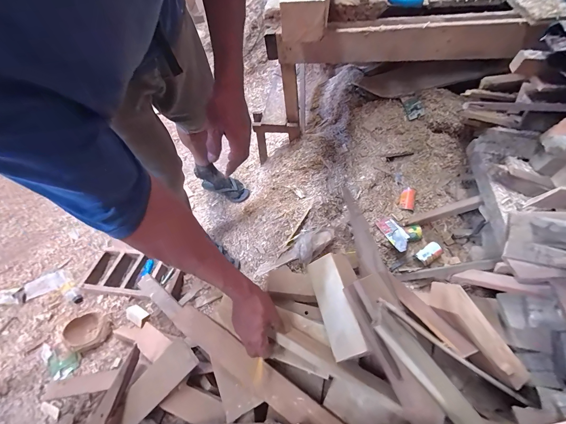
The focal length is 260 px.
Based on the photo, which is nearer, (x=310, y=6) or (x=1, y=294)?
(x=310, y=6)

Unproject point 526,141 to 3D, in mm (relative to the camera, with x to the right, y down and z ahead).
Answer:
(665, -194, 702)

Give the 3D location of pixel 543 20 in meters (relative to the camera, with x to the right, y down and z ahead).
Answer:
(0.653, -0.480, 0.643)

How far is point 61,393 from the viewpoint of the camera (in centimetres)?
70.6

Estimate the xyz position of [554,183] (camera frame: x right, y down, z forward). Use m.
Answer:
(0.656, -0.068, 0.621)

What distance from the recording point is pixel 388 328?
1.474 feet

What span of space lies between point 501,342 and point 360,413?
0.34 meters

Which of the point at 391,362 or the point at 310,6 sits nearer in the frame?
the point at 391,362

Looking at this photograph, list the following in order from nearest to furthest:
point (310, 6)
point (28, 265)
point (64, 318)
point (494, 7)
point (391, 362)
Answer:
point (391, 362) < point (310, 6) < point (494, 7) < point (64, 318) < point (28, 265)

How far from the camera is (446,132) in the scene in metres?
1.01

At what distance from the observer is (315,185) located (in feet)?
3.24

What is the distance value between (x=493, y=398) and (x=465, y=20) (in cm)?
101.4

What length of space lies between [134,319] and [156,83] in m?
0.77

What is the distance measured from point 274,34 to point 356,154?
526mm

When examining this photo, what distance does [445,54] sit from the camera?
0.79m

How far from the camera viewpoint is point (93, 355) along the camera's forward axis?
0.88m

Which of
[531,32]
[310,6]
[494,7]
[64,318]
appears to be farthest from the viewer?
[64,318]

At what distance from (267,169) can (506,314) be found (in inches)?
38.22

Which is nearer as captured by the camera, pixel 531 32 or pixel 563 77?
pixel 563 77

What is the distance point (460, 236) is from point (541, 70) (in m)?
0.54

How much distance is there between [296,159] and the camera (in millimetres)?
1042

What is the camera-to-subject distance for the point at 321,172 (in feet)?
3.34

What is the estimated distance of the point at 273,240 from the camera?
899 millimetres
